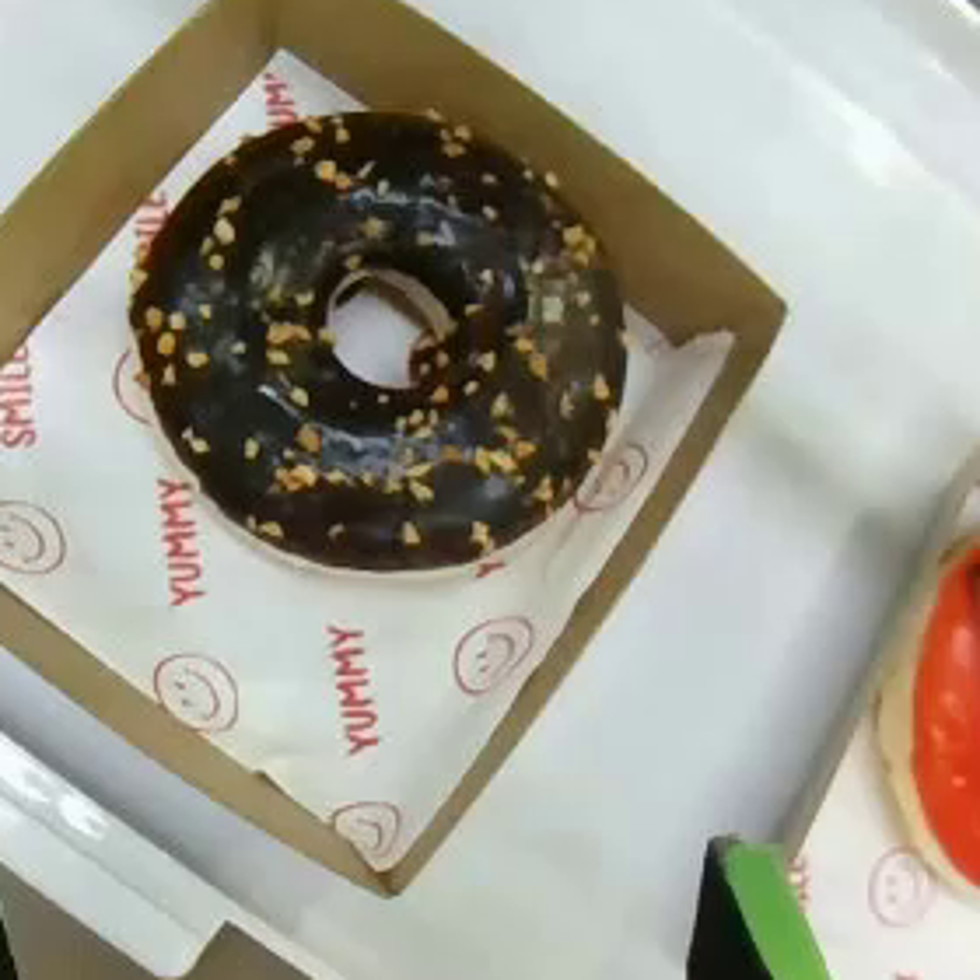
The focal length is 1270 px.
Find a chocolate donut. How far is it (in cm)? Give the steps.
Pixel: (348, 474)
Endpoints: (156, 403), (612, 280)
Span in the image = sqrt((612 - 156)**2 + (403 - 280)**2) = 472 px
Real span ~ 8.8 cm
Depth = focal length * real span / span in the image = 1270 * 8.8 / 472 = 23.7 cm
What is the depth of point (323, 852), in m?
0.22
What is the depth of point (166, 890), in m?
0.22
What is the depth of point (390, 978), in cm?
22.9
